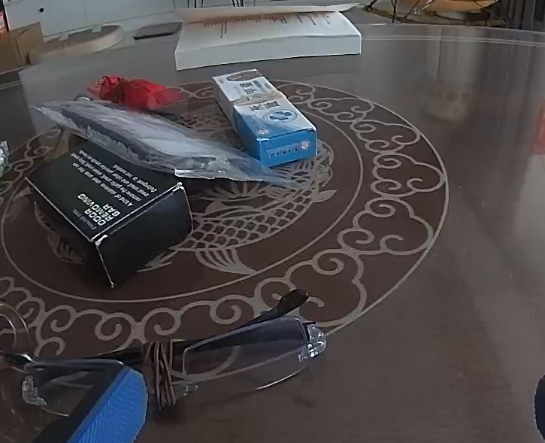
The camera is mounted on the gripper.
[INFO] viewer distance to the spot at (136,381): 112 millimeters.
[INFO] Distance (the spot at (299,212), the spot at (531,97)): 294 millimeters.
[INFO] camera-to-spot at (376,359) distance: 190 millimeters.
[INFO] the spot at (267,95) observed depth: 354 millimeters.
[INFO] range to the spot at (16,368): 197 millimeters.
[INFO] the spot at (299,212) depth from viewpoint: 275 millimeters.
